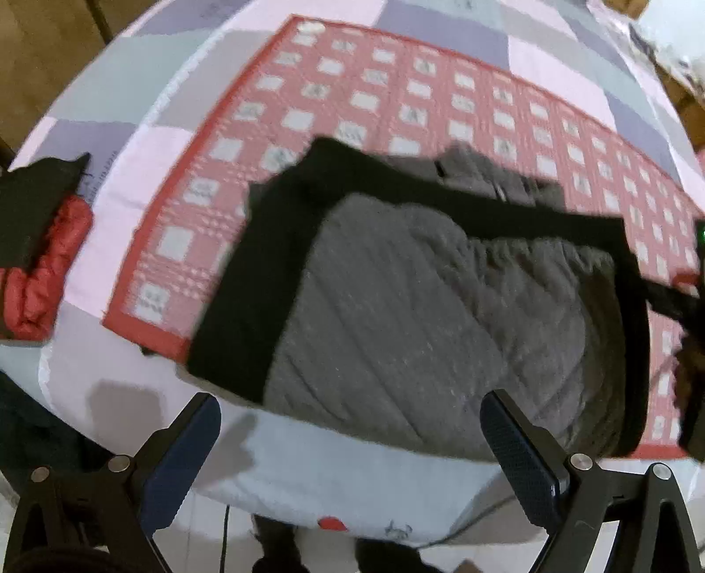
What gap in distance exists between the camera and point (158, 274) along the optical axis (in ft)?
0.963

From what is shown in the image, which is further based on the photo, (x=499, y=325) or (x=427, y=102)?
(x=427, y=102)

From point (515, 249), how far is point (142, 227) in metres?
0.448

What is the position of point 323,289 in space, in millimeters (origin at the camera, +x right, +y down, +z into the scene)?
(-22, -3, 232)

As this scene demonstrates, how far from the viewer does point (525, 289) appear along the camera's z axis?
0.739ft

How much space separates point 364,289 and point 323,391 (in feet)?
0.290

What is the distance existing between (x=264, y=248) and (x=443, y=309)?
168 mm

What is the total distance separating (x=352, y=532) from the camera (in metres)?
0.248

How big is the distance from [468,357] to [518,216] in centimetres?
15.3

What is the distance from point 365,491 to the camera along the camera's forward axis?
0.253 metres

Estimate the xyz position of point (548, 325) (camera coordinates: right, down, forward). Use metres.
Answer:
(0.183, 0.030, 0.214)

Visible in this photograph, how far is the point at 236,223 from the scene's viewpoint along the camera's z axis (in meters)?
0.314

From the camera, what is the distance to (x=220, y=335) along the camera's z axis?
0.227 m

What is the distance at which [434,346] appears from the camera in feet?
0.722

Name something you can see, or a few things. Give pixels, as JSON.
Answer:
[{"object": "red checked mat", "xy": [397, 88]}, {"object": "bed", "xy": [132, 79]}]

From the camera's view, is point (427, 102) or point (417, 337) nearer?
point (417, 337)

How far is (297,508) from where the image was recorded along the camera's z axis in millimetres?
250
